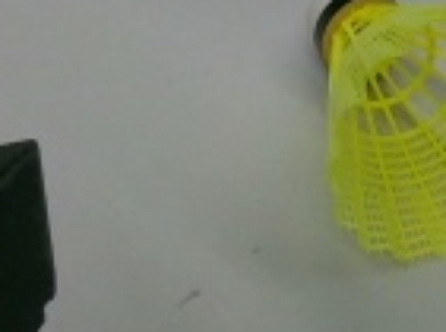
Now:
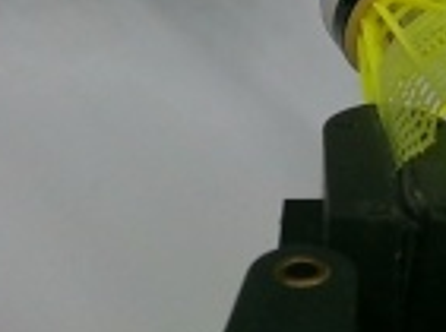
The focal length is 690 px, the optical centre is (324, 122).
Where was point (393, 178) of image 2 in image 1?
on the gripper
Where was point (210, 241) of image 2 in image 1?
out of view
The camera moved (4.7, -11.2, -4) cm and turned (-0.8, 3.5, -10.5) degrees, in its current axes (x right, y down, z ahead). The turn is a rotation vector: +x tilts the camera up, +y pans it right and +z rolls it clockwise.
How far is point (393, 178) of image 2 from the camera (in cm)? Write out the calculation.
Same point in image 1: it moves with the camera, so can't triangulate
Estimated depth ≈ 8.7 cm
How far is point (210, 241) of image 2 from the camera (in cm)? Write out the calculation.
Same point in image 1: out of view, so can't triangulate
Estimated depth ≈ 28.4 cm
